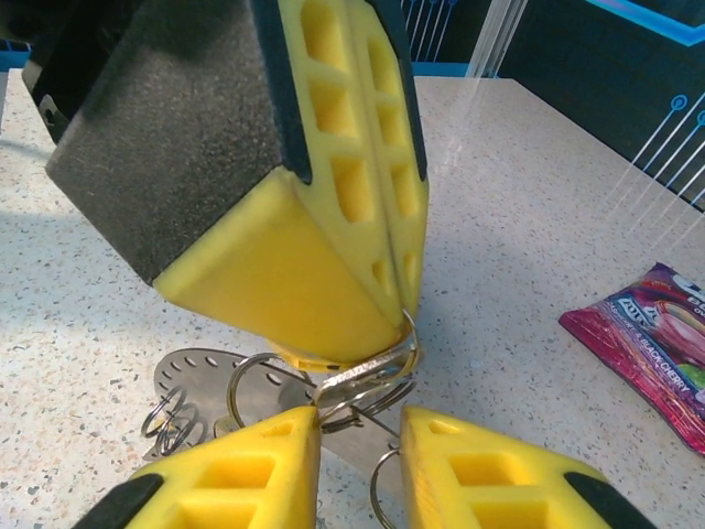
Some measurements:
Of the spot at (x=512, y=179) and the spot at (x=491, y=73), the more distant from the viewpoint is the spot at (x=491, y=73).
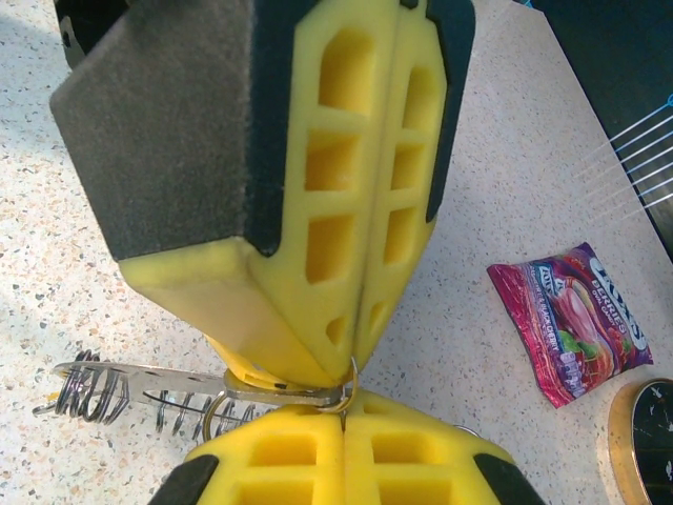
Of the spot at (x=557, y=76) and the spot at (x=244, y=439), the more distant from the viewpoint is the spot at (x=557, y=76).
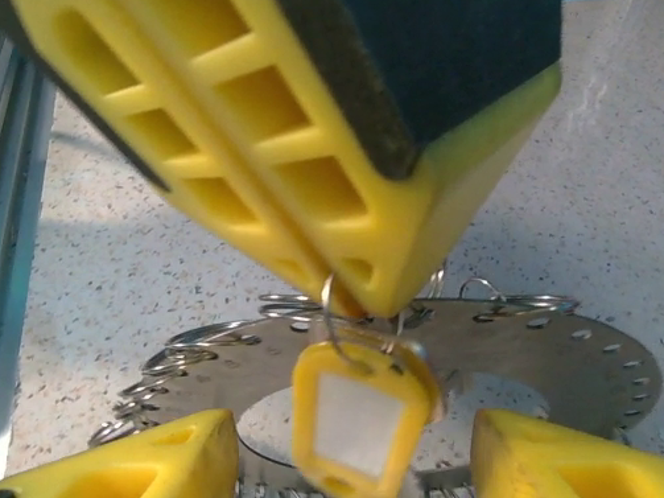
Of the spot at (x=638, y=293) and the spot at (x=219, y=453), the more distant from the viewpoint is the spot at (x=638, y=293).
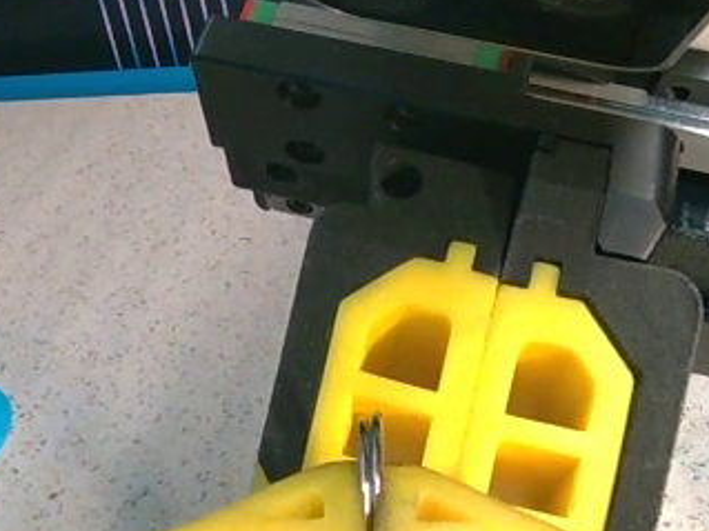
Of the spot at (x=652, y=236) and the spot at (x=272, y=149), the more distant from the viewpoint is the spot at (x=272, y=149).
